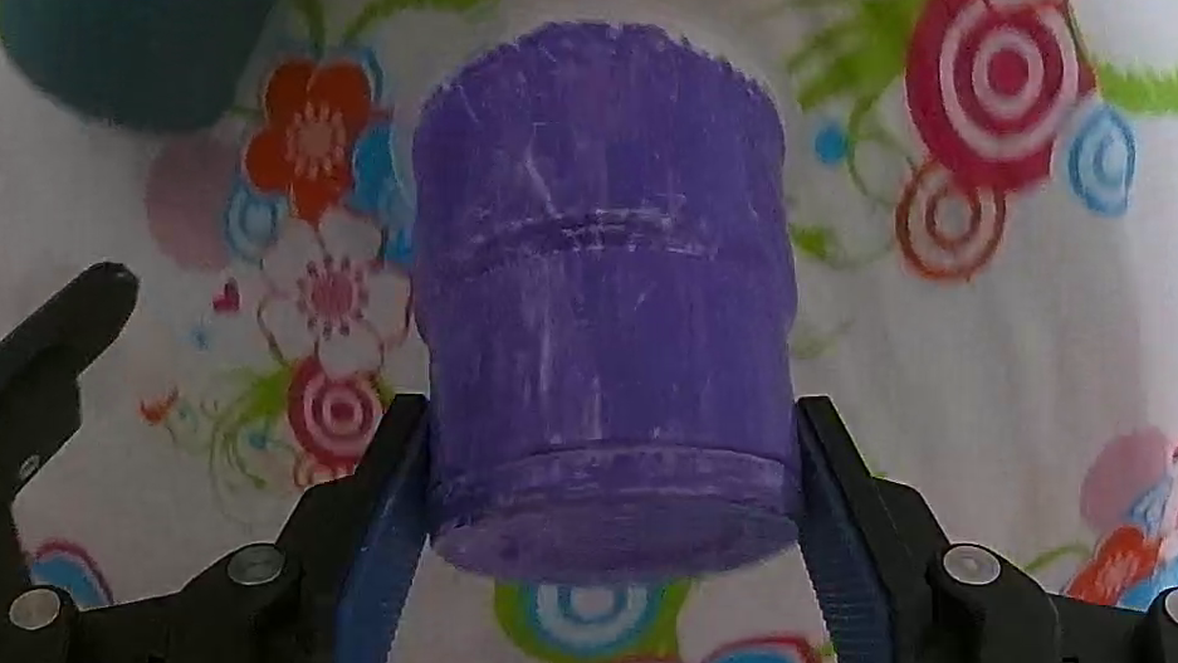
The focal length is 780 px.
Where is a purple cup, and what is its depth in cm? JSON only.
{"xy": [605, 291], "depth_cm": 9.5}
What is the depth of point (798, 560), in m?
0.195
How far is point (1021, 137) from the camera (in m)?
0.175
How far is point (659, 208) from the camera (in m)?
0.098
